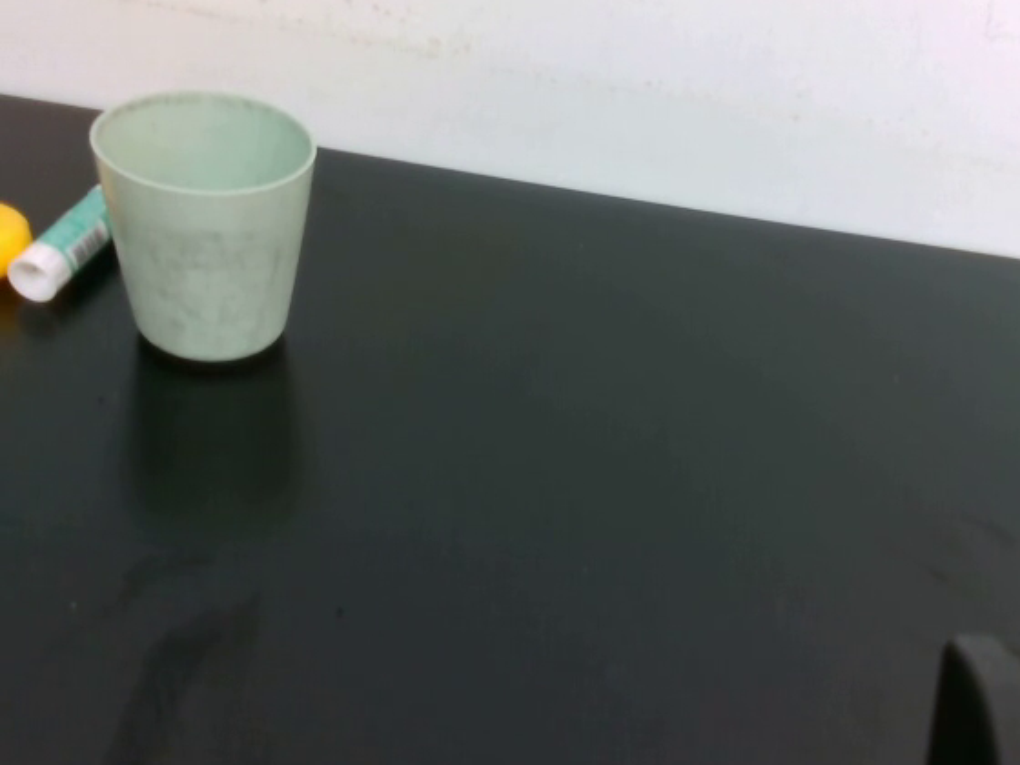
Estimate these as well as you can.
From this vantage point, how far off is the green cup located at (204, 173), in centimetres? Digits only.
46.6
